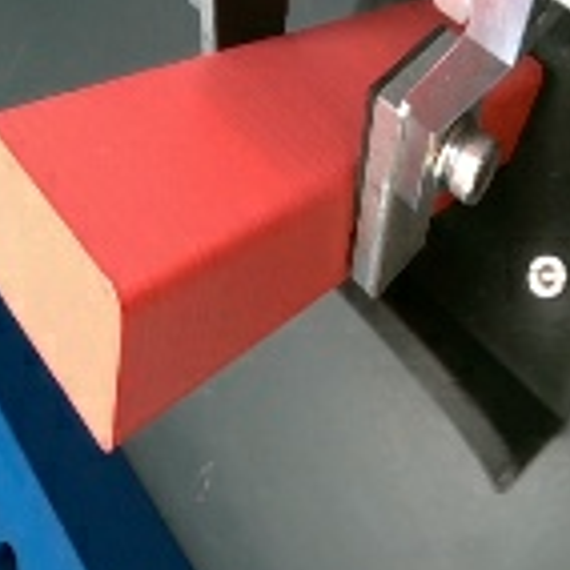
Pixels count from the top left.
the point at x=50, y=415 depth (from camera): 28.3 cm.
sensor-to-point at x=551, y=431 distance: 17.7 cm.
straight-line distance the point at x=194, y=154 to the point at x=50, y=415: 19.9 cm.
shallower of the point at x=194, y=154 and the point at x=230, y=499: The point at x=194, y=154.
closer to camera (the point at x=535, y=503 vs the point at x=274, y=415): The point at x=535, y=503.
camera-to-point at x=110, y=66 distance: 30.7 cm.
